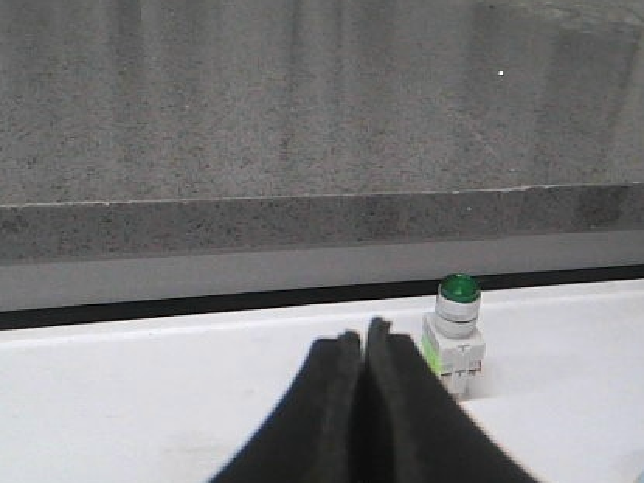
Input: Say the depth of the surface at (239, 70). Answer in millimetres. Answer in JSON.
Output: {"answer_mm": 719}
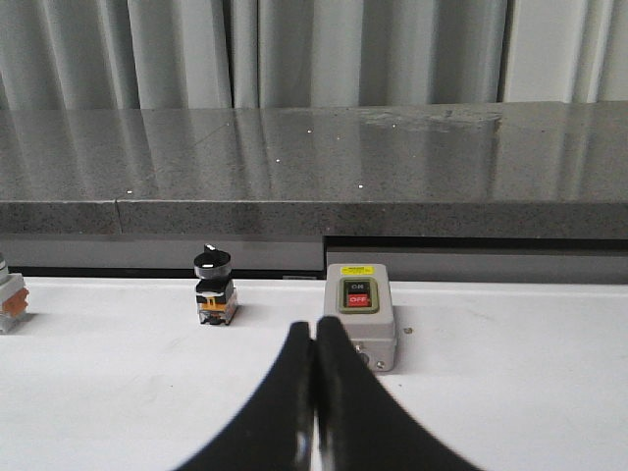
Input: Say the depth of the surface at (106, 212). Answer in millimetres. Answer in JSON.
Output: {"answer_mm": 523}
